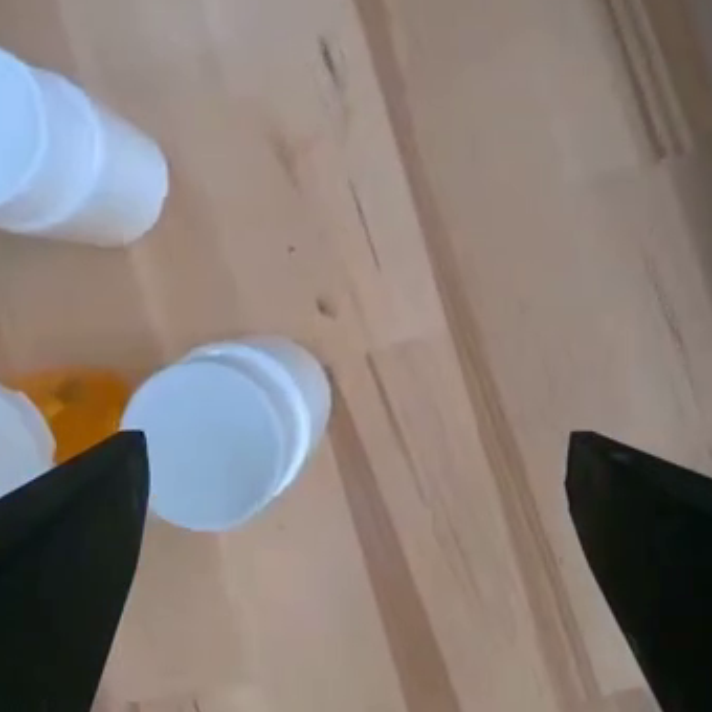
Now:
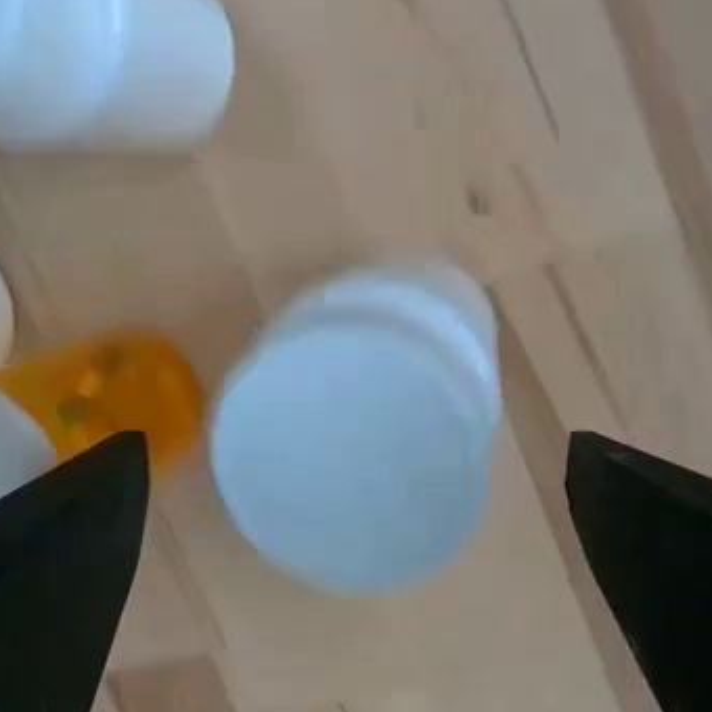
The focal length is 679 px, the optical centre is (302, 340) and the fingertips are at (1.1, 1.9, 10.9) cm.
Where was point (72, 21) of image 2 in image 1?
[72, 159]
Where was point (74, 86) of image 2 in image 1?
[63, 199]
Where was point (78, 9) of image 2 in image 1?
[76, 156]
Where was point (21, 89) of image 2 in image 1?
[32, 198]
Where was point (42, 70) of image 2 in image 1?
[48, 187]
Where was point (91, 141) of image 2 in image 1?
[63, 233]
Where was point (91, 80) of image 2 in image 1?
[74, 196]
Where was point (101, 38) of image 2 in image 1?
[86, 174]
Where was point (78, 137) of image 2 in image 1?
[56, 230]
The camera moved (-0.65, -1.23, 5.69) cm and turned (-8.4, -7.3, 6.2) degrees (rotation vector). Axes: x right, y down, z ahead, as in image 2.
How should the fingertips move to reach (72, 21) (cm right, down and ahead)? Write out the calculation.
Same point in image 1: (72, 159)
Lens distortion: small
Corrected for the turn = (72, 159) rotated by (8.4, 7.3, -6.2) degrees = (133, 78)
Parallax in x = 133 - 72 = 61 px
Pixels from centre = 133 - 302 = -169 px
Depth = (focal length * move right - pixels from centre * move ahead) / parallax = (679 * (-0.65) - (-169) * 5.69) / 61 = (-441.35 - (-961.61)) / 61 = 520.26 / 61 = 8.5 cm
Right of the camera = (x - centre x) * depth / focal length = (72 - 302) * 8.5 / 679 = -2.9 cm
Down from the camera = (y - centre y) * depth / focal length = (21 - 340) * 8.5 / 679 = -4.0 cm
Offset = (right, down, depth) - fingertips = (-2.9, -4.0, 8.5) - (1.1, 1.9, 10.9) = (-4.0, -5.9, -2.4) cm
Between the fingers? no
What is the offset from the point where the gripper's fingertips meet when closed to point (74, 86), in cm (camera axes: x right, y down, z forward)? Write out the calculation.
Same point in image 1: (63, 199)
Lens distortion: small
Corrected for the turn = (63, 199) rotated by (8.4, 7.3, -6.2) degrees = (130, 121)
Parallax in x = 130 - 74 = 56 px
Pixels from centre = 130 - 302 = -172 px
Depth = (focal length * move right - pixels from centre * move ahead) / parallax = (679 * (-0.65) - (-172) * 5.69) / 56 = (-441.35 - (-978.68)) / 56 = 537.33 / 56 = 9.6 cm
Right of the camera = (x - centre x) * depth / focal length = (74 - 302) * 9.6 / 679 = -3.2 cm
Down from the camera = (y - centre y) * depth / focal length = (86 - 340) * 9.6 / 679 = -3.6 cm
Offset = (right, down, depth) - fingertips = (-3.2, -3.6, 9.6) - (1.1, 1.9, 10.9) = (-4.3, -5.5, -1.3) cm
Between the fingers? no
